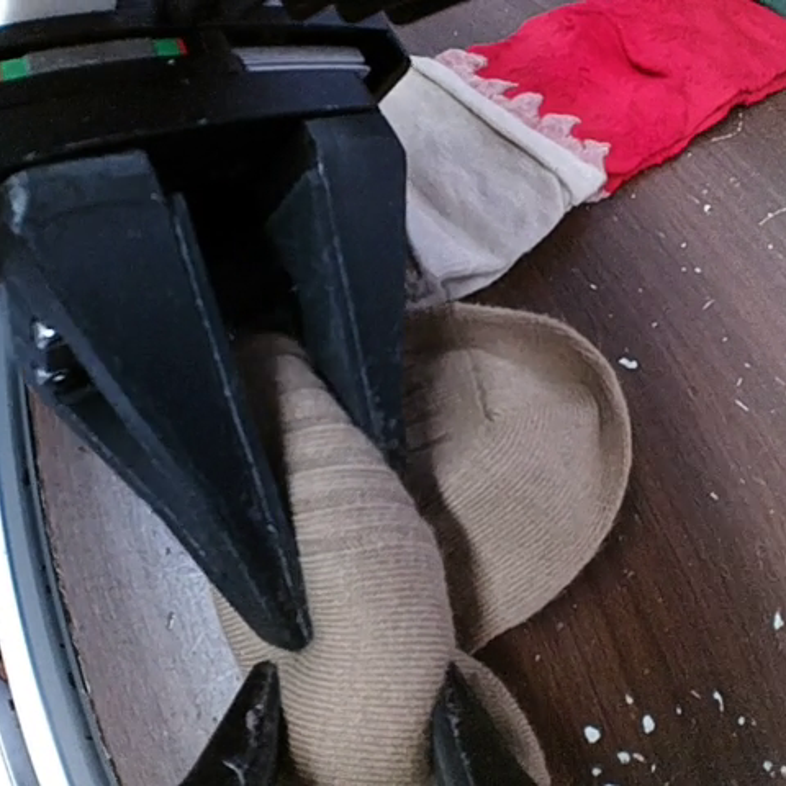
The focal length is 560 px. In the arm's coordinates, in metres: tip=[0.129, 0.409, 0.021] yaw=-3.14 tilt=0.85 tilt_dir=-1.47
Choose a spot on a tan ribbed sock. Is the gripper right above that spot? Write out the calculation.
Tan ribbed sock: at (516, 418)
Spot straight below the gripper: (356, 689)
Error right in the picture: about 0.034 m
Error up in the picture: about 0.052 m
Picture right, in the arm's axes = (cos(yaw), sin(yaw)) = (cos(-3.14), sin(-3.14)) = (-1.000, -0.002)
Picture up, in the arm's axes = (-sin(yaw), cos(yaw)) = (0.002, -1.000)
Move = error right * picture right + error up * picture up = 0.034 * (-1.000, -0.002) + 0.052 * (0.002, -1.000) = (-0.034, -0.052) m
New position = tip + move = (0.129, 0.409) + (-0.034, -0.052) = (0.095, 0.357) m
Length of the move = sqrt((-0.034)^2 + (-0.052)^2) = 0.062 m
Lined up (within 0.02 m)? 0.062 >= 0.02, so no
